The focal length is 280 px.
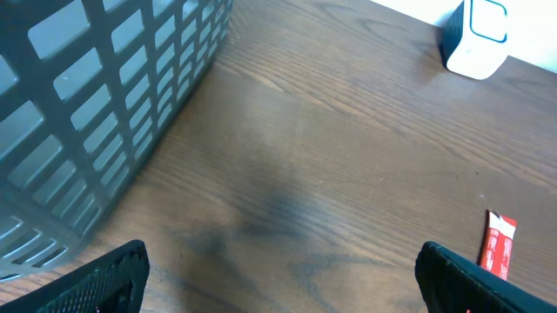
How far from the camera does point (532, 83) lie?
1.768 ft

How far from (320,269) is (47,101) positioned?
9.59 inches

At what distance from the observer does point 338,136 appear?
358 millimetres

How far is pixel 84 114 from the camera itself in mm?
136

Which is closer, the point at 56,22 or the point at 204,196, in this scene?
the point at 56,22

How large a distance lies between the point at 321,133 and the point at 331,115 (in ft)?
0.116

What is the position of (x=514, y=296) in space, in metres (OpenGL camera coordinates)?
(0.051, -0.030, -0.061)

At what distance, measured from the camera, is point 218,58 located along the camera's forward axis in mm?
375

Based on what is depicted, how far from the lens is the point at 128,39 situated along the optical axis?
14.4 cm

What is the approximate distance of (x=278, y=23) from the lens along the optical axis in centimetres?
44.3

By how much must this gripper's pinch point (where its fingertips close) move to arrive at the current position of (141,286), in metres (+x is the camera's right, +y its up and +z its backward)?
(-0.047, -0.011, -0.001)

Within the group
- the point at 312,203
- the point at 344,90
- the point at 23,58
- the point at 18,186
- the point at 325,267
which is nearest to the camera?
the point at 23,58

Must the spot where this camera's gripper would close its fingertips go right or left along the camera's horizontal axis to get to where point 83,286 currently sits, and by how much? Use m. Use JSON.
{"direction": "left", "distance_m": 0.047}

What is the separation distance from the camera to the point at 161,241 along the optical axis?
24.9 cm

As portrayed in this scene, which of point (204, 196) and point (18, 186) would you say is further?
point (204, 196)

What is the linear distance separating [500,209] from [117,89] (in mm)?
439

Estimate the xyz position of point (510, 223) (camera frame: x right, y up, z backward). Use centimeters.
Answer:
(28.8, -8.3, -35.1)

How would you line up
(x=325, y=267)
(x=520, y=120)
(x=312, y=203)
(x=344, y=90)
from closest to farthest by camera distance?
(x=325, y=267), (x=312, y=203), (x=344, y=90), (x=520, y=120)

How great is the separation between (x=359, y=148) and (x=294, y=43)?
0.631 feet

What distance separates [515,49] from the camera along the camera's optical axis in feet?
1.829

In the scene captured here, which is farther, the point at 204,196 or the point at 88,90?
the point at 204,196

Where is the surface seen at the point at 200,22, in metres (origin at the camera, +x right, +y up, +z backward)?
(-0.066, 0.111, -0.230)

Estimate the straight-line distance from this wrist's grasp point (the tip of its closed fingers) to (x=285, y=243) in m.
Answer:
0.186

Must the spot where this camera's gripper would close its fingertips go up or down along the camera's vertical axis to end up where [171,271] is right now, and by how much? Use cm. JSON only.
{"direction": "down", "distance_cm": 6.4}

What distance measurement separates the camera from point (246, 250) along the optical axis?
0.263 meters

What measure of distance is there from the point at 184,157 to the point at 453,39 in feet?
1.572

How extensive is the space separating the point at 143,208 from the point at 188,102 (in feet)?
0.434
